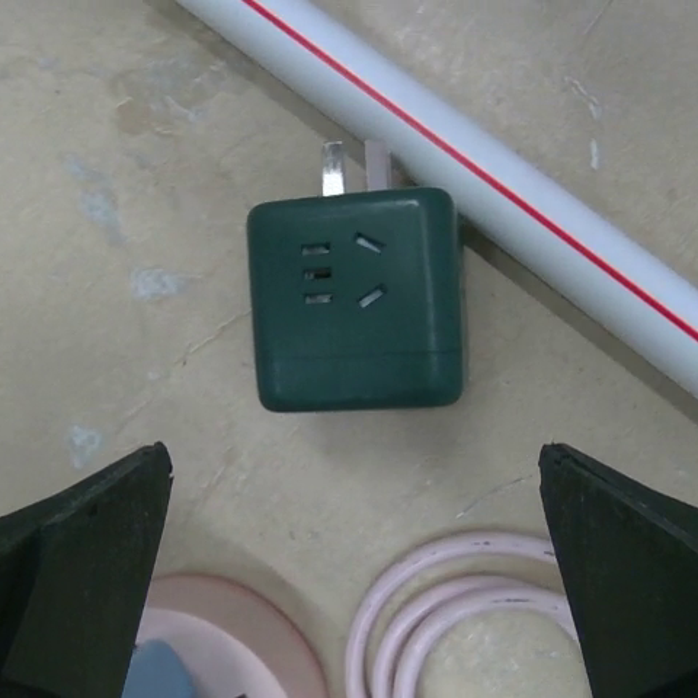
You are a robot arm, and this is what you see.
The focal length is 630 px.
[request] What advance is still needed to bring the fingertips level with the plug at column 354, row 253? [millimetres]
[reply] About 49 mm
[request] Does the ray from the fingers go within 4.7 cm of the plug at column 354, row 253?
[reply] Yes
